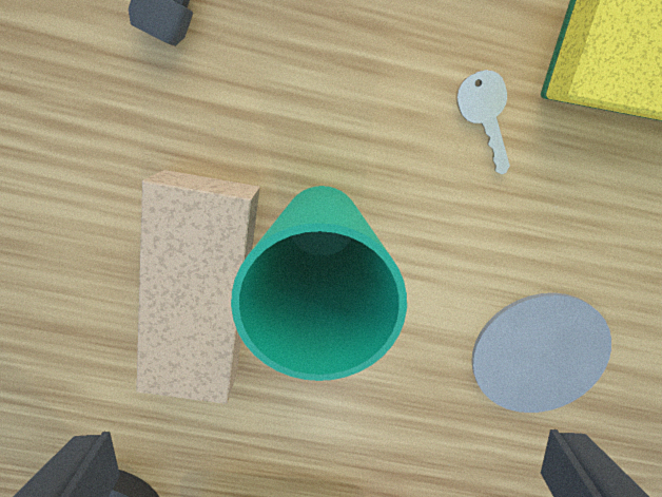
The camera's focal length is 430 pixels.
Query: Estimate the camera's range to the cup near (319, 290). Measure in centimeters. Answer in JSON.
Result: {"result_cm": 23}
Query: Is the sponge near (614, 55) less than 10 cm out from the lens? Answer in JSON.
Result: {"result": false}
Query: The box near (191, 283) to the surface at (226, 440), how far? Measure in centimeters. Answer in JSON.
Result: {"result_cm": 15}
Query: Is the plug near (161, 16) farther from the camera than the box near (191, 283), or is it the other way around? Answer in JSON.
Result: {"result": "box"}
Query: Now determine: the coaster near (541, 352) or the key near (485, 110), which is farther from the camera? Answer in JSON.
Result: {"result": "coaster"}
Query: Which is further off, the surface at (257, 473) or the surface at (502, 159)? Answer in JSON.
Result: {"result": "surface at (257, 473)"}
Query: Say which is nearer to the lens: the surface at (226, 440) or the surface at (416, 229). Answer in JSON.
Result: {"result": "surface at (416, 229)"}
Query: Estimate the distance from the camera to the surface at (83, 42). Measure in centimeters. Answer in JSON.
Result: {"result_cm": 23}
